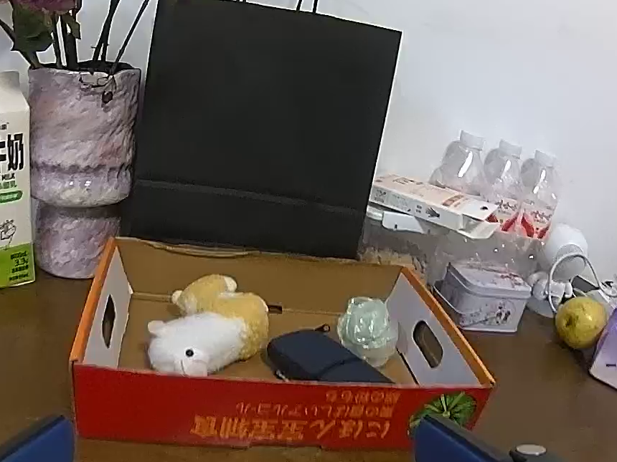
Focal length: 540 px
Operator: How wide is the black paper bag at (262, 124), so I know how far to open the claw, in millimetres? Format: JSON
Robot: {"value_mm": 253}
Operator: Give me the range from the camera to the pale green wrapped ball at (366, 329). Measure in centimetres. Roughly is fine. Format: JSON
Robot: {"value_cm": 50}
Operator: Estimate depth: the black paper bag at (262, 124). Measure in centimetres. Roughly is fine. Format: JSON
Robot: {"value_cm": 54}
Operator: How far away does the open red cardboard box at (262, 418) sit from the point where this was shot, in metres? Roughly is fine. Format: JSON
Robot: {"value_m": 0.38}
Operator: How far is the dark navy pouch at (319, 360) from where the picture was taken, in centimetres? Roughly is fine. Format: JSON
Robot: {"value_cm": 47}
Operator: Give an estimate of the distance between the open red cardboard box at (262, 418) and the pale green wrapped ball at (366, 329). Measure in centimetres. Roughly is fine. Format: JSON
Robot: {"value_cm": 17}
